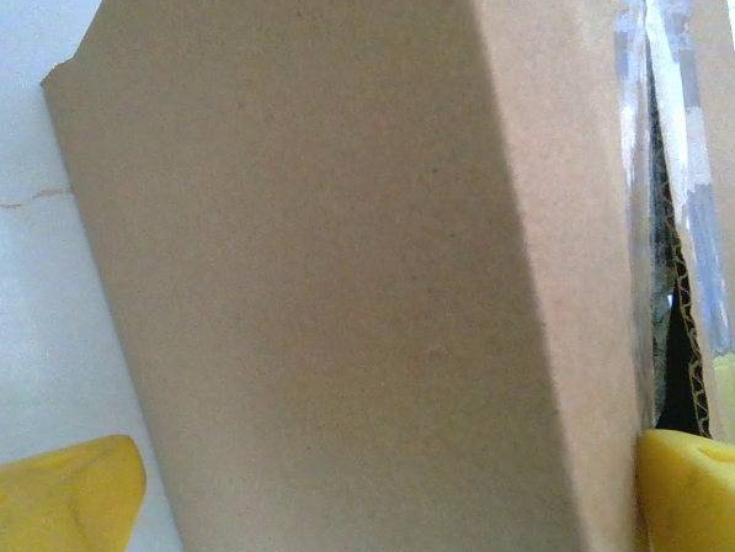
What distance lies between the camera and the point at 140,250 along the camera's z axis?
0.443ft

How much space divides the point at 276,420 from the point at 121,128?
83mm

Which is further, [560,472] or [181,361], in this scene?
[181,361]

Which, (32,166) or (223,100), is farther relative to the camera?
(32,166)

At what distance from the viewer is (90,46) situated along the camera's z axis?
0.124 metres

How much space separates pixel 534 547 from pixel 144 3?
0.121 meters

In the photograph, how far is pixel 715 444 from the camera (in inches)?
3.21

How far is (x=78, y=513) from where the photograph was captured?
7.7 cm

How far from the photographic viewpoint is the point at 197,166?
10.1cm

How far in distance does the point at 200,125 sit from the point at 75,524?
73mm

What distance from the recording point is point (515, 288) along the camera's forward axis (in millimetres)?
60

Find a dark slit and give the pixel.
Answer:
(670, 353)

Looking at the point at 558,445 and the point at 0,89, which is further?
the point at 0,89

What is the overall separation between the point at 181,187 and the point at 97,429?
0.333ft

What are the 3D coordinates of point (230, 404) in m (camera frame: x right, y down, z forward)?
(-0.034, 0.032, 0.120)

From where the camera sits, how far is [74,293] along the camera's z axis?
16.1cm

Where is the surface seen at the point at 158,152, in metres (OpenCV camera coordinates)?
(-0.049, -0.029, 0.113)

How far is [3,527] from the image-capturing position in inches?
2.47
